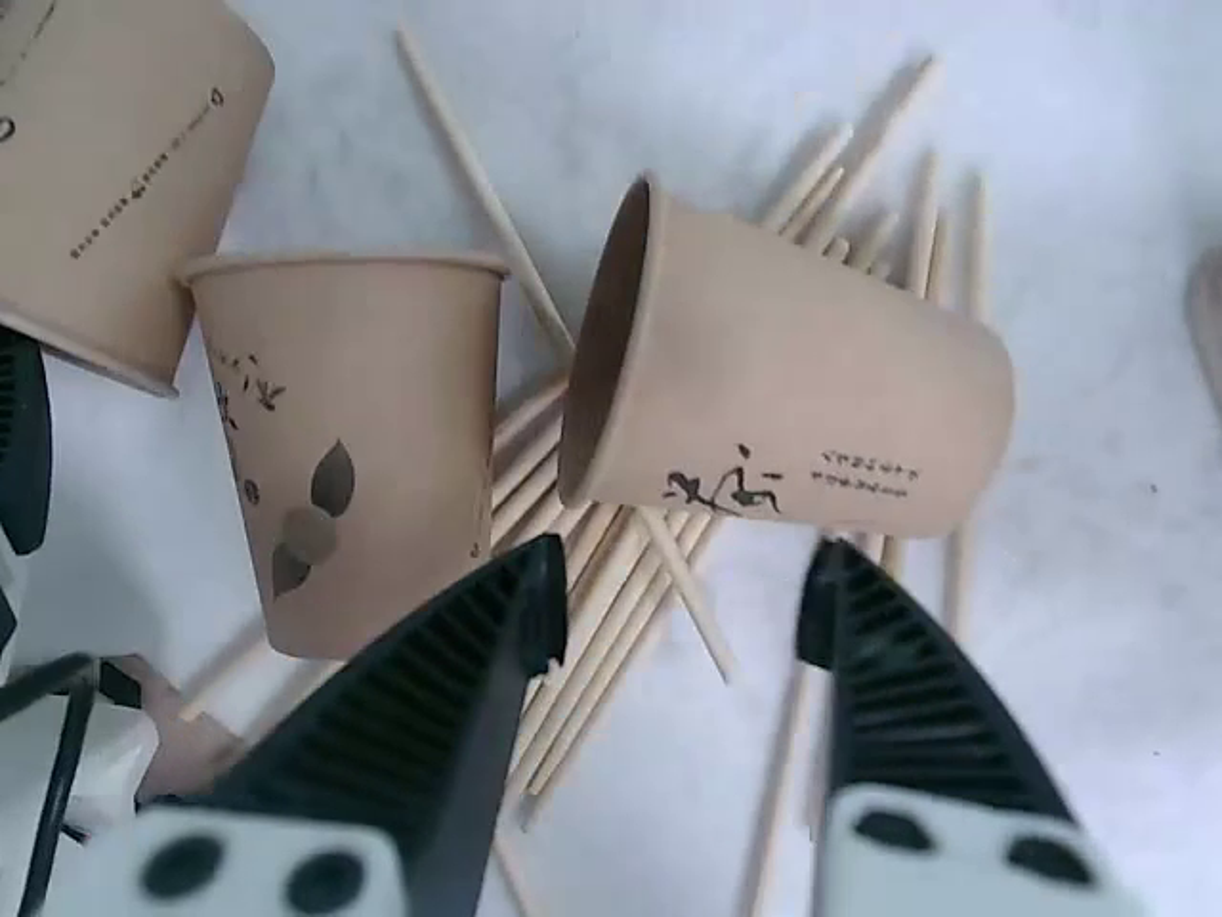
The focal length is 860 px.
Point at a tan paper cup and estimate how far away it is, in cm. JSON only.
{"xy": [757, 381], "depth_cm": 15.7}
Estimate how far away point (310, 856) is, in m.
0.074
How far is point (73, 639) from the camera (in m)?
0.268
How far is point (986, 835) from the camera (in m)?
0.076
